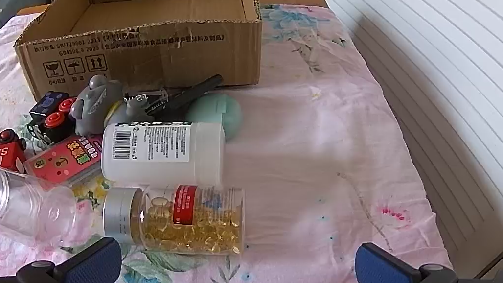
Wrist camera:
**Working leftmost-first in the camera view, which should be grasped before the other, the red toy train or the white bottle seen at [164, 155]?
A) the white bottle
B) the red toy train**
B)

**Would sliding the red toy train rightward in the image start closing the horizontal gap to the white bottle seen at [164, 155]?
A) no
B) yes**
B)

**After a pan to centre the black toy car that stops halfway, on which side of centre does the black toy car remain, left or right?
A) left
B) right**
A)

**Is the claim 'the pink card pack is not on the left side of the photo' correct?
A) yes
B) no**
B)

